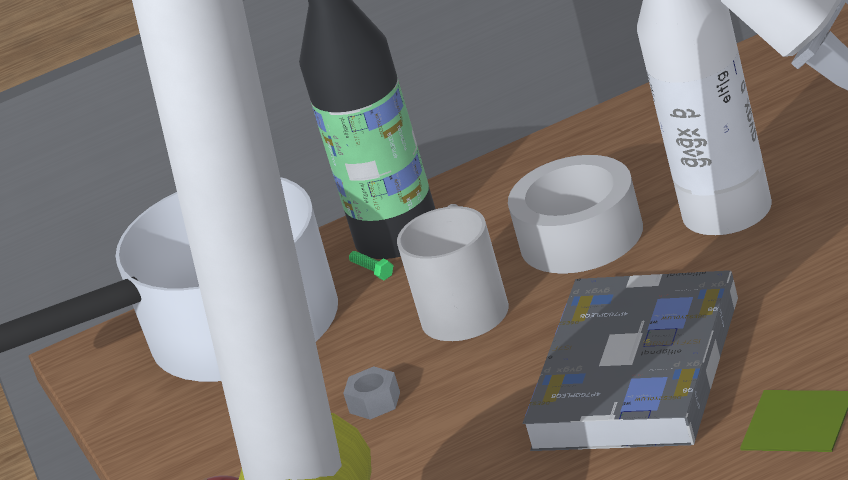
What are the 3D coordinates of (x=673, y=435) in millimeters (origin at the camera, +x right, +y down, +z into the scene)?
(189, 148, 2501)

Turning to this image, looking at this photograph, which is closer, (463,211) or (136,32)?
(463,211)

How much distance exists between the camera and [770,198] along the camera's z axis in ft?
9.019

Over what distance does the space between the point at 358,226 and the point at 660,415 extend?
42.6 centimetres

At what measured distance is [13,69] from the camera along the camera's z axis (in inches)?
208.51

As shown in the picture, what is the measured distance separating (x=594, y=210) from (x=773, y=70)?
0.300 meters

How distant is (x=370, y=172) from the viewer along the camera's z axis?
9.114 ft

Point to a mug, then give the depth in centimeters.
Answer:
[453,273], 265.9 centimeters

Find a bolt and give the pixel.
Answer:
(372, 264)

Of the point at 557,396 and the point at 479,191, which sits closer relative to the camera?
the point at 557,396

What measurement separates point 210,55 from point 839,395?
63.9 centimetres

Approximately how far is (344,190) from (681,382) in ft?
1.358

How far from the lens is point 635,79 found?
10.515 feet

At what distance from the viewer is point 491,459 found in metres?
2.547

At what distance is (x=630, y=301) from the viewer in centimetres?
263.2

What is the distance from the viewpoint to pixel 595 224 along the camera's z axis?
2.714m

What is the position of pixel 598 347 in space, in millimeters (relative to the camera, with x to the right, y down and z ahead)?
(137, 84, 2589)

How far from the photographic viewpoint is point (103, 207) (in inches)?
119.57
